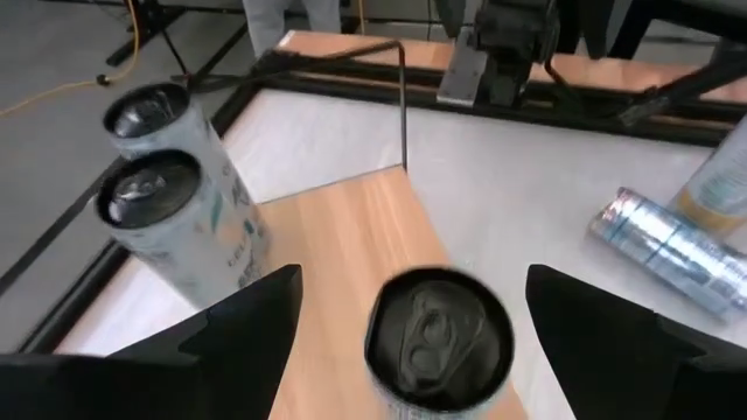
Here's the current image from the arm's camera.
In photo terms, if a rope tied to the can at column 698, row 264 is pulled leftwards, does the can at column 698, row 264 move toward the centre or away from the centre?
Answer: toward the centre
If this image were projected onto a thin screen and watched from behind the screen, would the can at column 698, row 264 appear to the left or right of the canned beverage at column 439, row 337?
Answer: left
